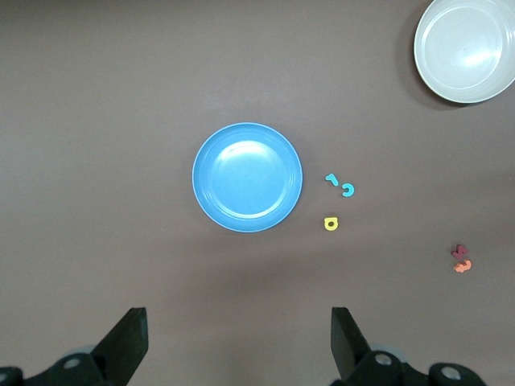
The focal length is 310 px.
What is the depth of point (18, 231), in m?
0.59
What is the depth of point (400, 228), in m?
0.59
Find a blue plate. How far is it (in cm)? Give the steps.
Pixel: (247, 170)
Edges: (192, 177), (302, 177)
Size in pixels = 302 − 192 = 110 px
Real size ≈ 19.6 cm
Depth = focal length × real size ÷ size in pixels = 310 × 19.6 ÷ 110 = 55.2 cm
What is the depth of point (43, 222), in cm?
59.3
